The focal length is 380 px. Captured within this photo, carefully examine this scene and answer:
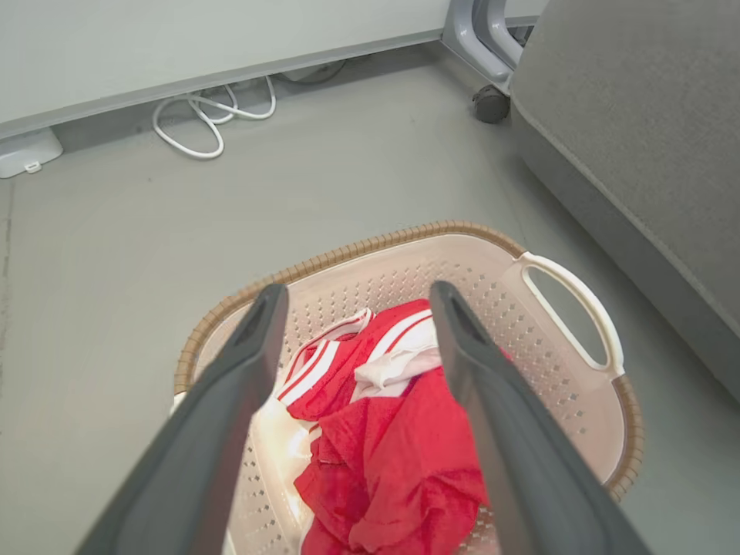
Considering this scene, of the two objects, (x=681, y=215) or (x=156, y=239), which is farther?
(x=156, y=239)

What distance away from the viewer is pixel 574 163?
43.2 centimetres

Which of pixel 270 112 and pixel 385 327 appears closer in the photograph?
pixel 385 327

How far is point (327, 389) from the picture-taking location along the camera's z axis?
0.316 metres

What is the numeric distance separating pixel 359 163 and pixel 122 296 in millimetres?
364

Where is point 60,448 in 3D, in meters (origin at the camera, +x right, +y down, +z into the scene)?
(-0.295, 0.163, 0.351)

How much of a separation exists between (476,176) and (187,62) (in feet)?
1.473

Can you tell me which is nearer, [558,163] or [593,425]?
[593,425]

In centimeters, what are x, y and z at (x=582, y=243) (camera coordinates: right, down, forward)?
(30.4, -4.9, 53.1)

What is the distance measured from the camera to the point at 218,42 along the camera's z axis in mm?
499

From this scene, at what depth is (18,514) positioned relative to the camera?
322 mm

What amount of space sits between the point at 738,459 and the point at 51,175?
3.030ft

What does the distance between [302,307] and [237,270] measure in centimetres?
17.8

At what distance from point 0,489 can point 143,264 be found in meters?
0.254

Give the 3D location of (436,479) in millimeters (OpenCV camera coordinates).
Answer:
(44, 132, 248)

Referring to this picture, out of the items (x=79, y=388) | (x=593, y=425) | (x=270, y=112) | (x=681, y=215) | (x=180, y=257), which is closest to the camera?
(x=593, y=425)

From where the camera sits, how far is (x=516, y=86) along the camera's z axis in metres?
0.486

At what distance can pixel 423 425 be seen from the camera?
26.2 centimetres

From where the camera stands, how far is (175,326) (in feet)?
1.376

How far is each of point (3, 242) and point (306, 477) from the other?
479 millimetres

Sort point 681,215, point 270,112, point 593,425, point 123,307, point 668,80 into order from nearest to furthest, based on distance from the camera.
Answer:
point 593,425
point 668,80
point 681,215
point 123,307
point 270,112

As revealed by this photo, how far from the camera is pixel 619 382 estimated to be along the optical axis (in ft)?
0.870

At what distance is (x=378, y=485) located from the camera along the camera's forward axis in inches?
9.45
